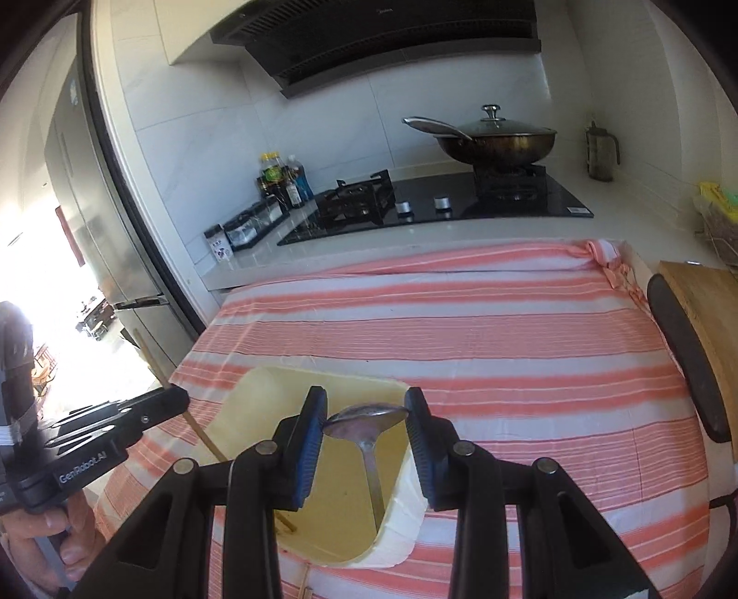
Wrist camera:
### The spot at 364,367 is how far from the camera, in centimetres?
36.6

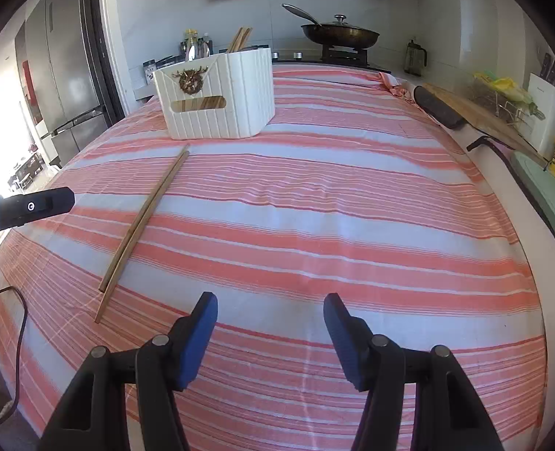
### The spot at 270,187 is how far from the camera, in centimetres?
21.1

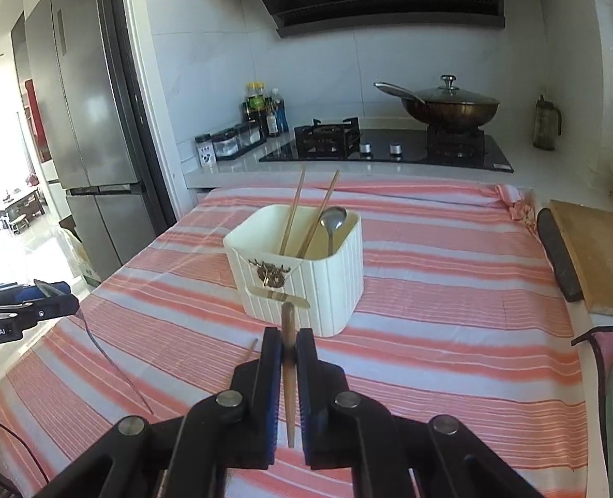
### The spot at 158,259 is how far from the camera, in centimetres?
63.4

